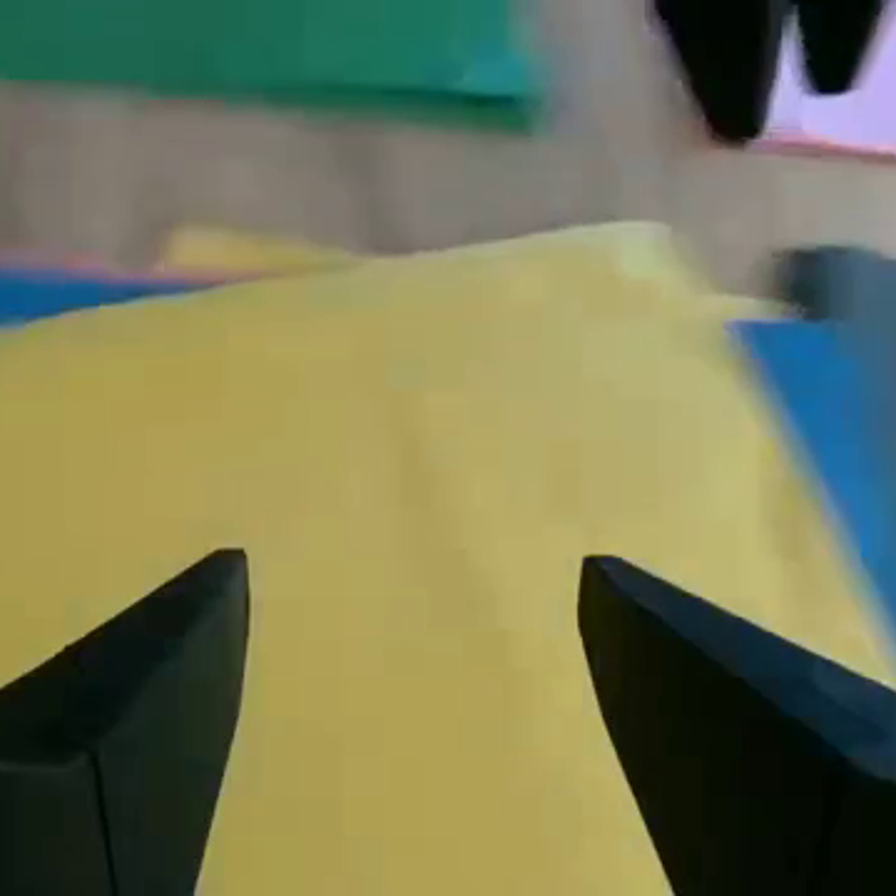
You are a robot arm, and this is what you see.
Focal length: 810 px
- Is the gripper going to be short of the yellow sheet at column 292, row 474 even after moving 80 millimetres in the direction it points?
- yes
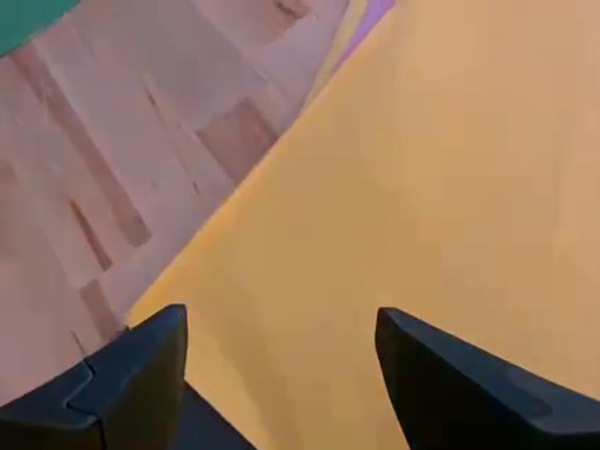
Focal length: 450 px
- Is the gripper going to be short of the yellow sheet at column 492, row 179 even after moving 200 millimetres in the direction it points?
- no
